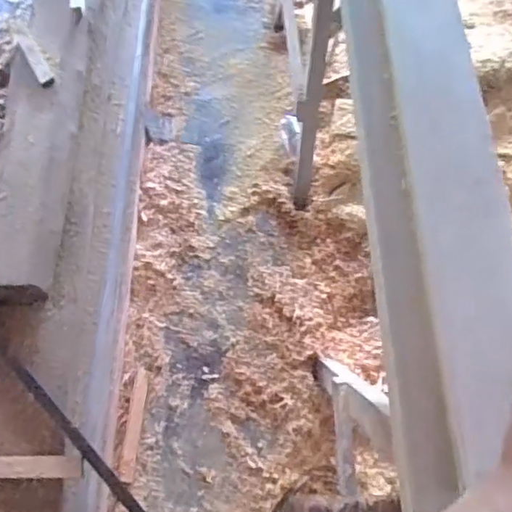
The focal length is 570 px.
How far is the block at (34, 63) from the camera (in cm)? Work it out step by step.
Endpoints: (21, 34), (50, 86)
Physical size ≈ 13.1 cm
Apparent size = √((50 - 21)² + (86 - 34)²) = 60 px
Depth = focal length · physical size / apparent size = 570 · 13.1 / 60 = 124.5 cm
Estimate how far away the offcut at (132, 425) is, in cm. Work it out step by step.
Endpoints: (143, 367), (124, 482)
Physical size ≈ 26.9 cm
Apparent size = √((143 - 124)² + (482 - 367)²) = 117 px
Depth = focal length · physical size / apparent size = 570 · 26.9 / 117 = 131.1 cm
